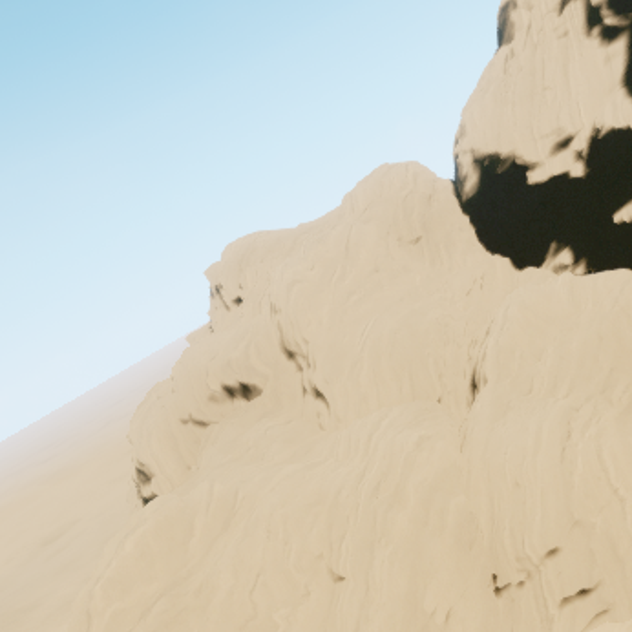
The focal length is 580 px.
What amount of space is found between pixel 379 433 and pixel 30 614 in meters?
55.0

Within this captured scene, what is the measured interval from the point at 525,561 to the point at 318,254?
31193 millimetres

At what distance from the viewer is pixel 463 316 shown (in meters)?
46.8

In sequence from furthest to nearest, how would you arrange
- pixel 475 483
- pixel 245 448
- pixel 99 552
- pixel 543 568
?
1. pixel 99 552
2. pixel 245 448
3. pixel 475 483
4. pixel 543 568

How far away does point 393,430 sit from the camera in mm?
36309

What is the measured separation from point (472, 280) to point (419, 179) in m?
12.4

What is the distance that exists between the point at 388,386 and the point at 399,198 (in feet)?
68.6

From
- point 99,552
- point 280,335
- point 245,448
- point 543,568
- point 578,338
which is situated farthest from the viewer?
point 99,552

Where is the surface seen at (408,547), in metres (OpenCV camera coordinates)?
(5.03, 12.05, 31.06)

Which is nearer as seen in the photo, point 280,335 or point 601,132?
point 601,132

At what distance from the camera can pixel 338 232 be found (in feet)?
179

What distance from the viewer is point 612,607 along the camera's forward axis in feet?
98.3

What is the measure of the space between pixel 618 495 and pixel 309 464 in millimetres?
18572

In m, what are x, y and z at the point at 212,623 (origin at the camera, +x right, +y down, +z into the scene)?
(-4.93, 15.66, 32.41)

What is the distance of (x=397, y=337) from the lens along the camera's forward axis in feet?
142

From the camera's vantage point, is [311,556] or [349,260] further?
[349,260]

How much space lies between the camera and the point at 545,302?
4051 cm

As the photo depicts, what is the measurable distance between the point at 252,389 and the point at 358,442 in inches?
684

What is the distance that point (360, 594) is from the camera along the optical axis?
30789 millimetres

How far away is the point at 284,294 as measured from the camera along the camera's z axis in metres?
49.8

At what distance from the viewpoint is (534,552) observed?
3018 cm

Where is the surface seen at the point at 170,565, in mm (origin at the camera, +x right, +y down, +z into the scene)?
(-7781, 13937, 35910)

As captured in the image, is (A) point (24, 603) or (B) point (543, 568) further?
(A) point (24, 603)
